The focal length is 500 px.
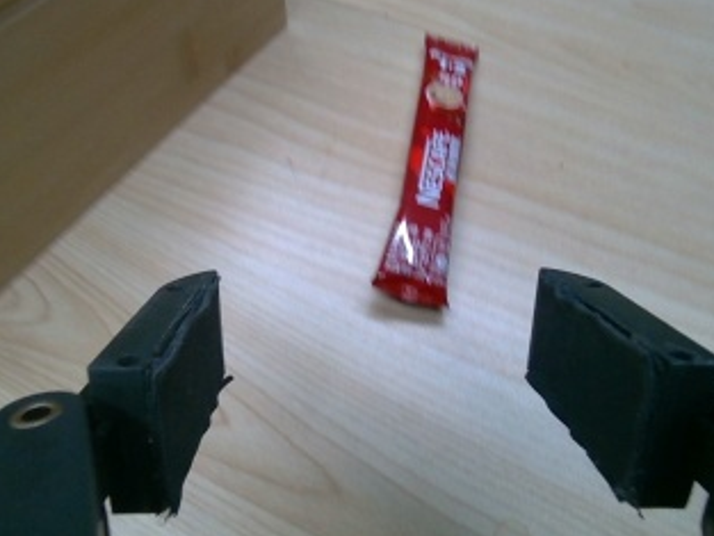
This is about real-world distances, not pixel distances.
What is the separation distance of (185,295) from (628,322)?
7.2cm

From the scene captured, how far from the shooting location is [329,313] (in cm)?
17.2

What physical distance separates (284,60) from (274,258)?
118 millimetres

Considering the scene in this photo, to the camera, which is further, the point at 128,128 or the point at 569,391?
the point at 128,128

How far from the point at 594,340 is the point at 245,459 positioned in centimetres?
10.7

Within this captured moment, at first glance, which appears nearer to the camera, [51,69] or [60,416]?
[60,416]

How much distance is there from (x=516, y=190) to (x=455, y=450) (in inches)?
4.22

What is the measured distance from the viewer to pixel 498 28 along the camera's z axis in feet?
0.857

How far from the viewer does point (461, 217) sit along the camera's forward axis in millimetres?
195

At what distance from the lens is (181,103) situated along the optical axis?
0.216 m

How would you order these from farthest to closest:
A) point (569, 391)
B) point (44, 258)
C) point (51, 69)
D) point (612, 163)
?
point (612, 163), point (44, 258), point (51, 69), point (569, 391)

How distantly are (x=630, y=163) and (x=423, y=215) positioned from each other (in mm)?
100

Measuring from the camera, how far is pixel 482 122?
22.3 centimetres

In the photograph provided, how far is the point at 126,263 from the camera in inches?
7.12

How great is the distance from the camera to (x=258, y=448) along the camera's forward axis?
148 mm

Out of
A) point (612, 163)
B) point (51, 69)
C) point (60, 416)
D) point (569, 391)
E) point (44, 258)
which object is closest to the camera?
point (60, 416)

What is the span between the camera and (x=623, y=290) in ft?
0.589

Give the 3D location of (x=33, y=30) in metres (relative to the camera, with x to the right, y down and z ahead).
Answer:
(-0.099, -0.072, 0.146)

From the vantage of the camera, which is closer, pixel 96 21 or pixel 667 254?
pixel 96 21

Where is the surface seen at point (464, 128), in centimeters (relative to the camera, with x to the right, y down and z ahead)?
(4.4, -5.8, 20.8)

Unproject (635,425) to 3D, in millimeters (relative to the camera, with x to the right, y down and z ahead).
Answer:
(39, 22, 71)

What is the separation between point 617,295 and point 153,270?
15.1cm

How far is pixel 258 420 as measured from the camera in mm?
152
